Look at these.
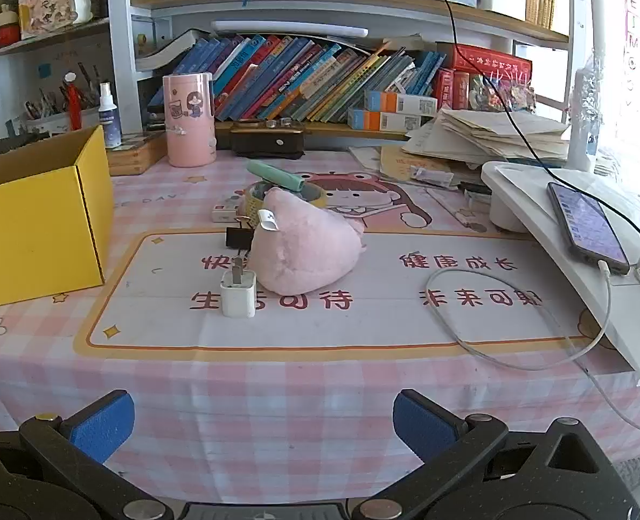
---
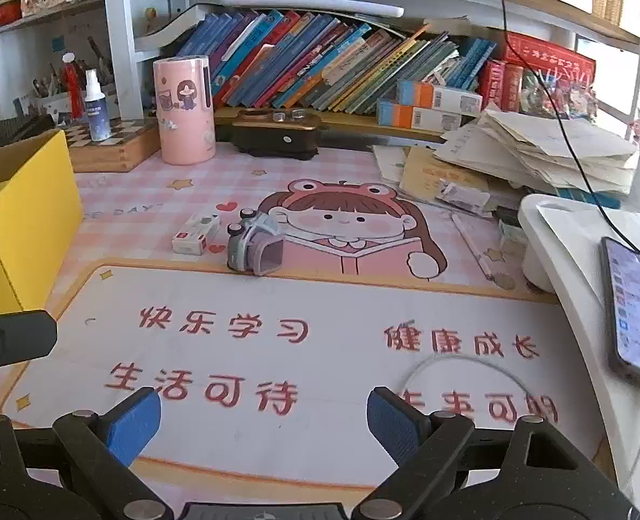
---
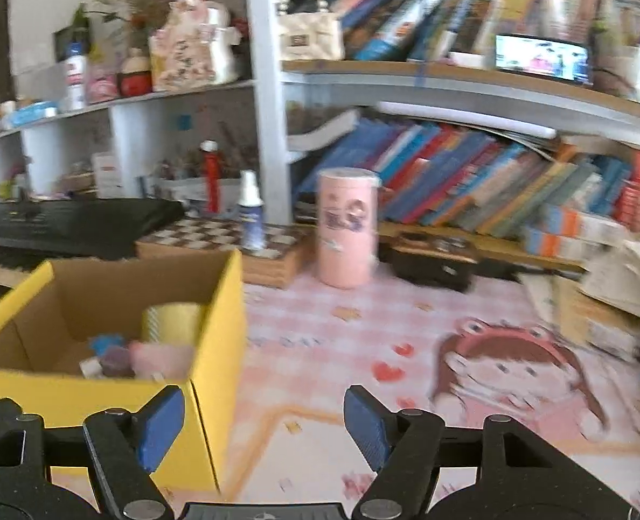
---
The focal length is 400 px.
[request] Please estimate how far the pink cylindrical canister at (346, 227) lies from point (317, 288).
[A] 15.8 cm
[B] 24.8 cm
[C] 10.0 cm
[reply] C
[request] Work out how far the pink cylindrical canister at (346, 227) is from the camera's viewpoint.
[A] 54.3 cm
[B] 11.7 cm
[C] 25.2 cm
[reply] A
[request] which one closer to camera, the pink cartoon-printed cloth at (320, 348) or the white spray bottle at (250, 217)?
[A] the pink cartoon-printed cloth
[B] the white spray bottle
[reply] A
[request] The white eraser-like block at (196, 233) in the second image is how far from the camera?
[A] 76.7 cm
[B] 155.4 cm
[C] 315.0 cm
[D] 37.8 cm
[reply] D
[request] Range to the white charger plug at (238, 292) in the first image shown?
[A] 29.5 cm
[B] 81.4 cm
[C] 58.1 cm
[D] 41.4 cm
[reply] A
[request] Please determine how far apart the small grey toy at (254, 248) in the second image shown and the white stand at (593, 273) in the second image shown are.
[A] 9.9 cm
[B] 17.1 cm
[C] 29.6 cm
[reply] C
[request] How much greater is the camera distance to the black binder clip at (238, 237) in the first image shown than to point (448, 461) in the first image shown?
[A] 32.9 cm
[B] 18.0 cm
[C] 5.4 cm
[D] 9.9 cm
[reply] A
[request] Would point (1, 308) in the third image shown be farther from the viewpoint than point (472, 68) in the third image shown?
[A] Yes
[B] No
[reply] B
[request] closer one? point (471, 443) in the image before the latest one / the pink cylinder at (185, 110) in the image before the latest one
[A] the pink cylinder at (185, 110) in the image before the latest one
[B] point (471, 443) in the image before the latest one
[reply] B
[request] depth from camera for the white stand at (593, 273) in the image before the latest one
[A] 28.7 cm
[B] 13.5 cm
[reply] A
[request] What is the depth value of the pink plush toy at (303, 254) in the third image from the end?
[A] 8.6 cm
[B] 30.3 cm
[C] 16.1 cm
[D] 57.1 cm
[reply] B
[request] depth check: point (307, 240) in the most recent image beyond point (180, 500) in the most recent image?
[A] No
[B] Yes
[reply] B
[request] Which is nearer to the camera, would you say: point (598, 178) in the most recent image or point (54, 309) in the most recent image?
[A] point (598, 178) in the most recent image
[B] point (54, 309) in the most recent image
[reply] B
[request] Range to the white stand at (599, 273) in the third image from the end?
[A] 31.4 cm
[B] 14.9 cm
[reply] A
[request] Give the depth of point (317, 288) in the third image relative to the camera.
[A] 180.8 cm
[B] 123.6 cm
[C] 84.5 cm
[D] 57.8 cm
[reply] D
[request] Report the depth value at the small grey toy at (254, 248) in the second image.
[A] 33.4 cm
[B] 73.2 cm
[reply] A
